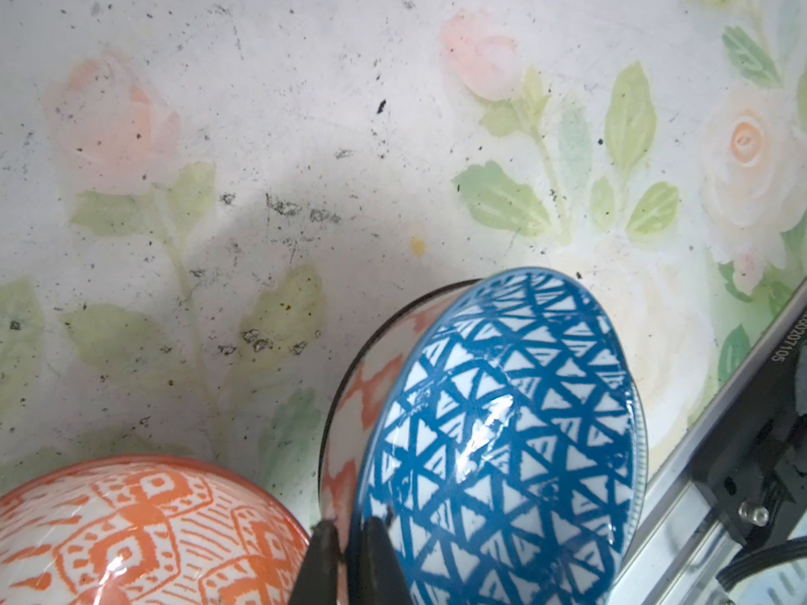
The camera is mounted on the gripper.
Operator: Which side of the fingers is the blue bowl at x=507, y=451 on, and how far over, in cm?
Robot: right by 5.8 cm
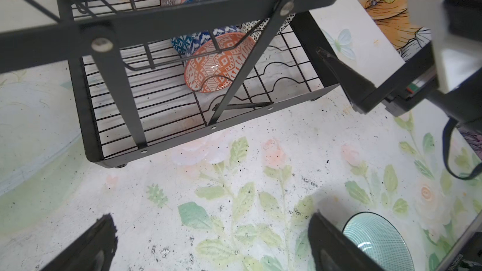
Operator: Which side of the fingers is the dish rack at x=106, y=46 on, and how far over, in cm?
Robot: left by 4.7 cm
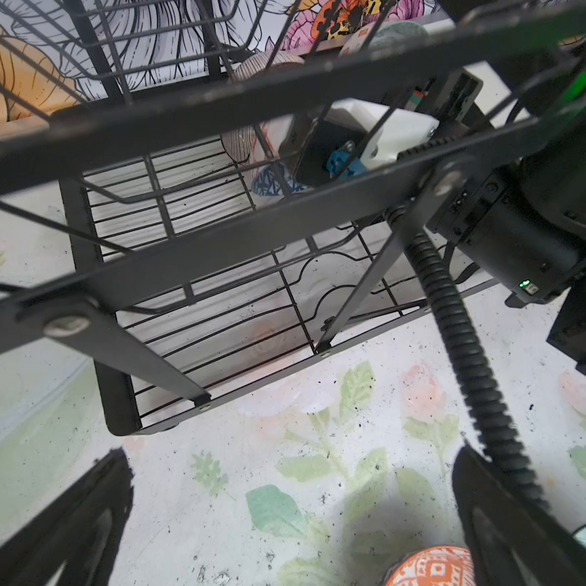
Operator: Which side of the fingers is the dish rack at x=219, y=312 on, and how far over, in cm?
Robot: left by 6.8 cm
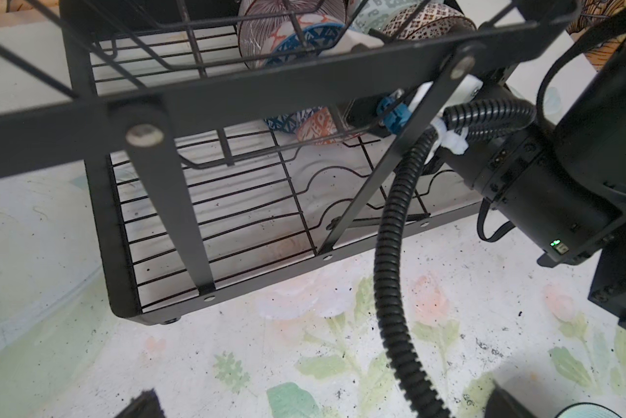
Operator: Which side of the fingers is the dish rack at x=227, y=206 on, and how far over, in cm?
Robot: left by 9.3 cm
